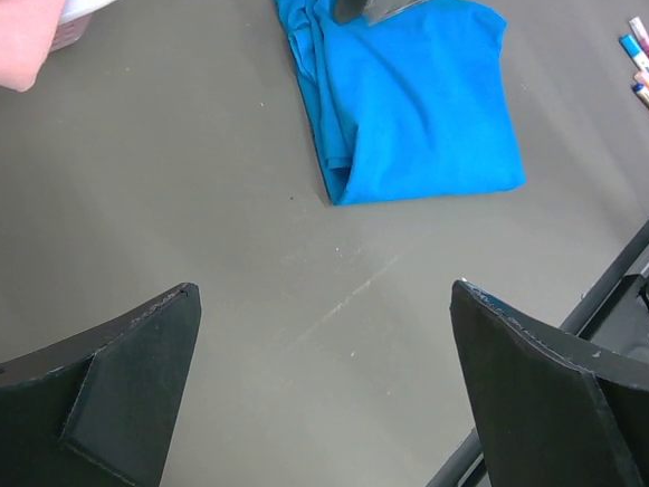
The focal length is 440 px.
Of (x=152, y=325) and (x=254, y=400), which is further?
(x=254, y=400)

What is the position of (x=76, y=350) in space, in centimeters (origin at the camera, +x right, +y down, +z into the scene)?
(-5.1, 2.2, 8.8)

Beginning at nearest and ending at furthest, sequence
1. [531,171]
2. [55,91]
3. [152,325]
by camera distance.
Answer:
[152,325], [55,91], [531,171]

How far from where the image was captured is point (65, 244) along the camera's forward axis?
0.310m

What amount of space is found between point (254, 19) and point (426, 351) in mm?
344

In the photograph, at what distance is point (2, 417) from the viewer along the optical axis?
6.0 centimetres

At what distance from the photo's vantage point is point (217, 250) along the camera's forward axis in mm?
352

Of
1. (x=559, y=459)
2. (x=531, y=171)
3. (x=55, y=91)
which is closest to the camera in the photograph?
(x=559, y=459)

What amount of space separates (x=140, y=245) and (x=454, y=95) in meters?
0.322

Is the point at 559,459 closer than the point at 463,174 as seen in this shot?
Yes

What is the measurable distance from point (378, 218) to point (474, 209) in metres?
0.117

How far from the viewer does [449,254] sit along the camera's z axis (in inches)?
17.34

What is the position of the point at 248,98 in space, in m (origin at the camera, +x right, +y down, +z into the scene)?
(-0.066, -0.125, 0.375)

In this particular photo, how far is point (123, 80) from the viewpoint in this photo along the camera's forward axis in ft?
1.105

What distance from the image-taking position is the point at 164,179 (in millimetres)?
341

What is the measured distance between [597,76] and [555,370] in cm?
61.9

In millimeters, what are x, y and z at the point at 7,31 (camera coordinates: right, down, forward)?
(-152, -101, 204)

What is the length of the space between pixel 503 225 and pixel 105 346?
452 mm

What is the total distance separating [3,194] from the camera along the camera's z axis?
0.980ft

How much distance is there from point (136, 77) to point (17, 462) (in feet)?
1.108

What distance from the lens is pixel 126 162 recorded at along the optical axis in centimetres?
33.2

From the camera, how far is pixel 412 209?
429 mm

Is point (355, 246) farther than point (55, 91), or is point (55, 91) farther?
point (355, 246)
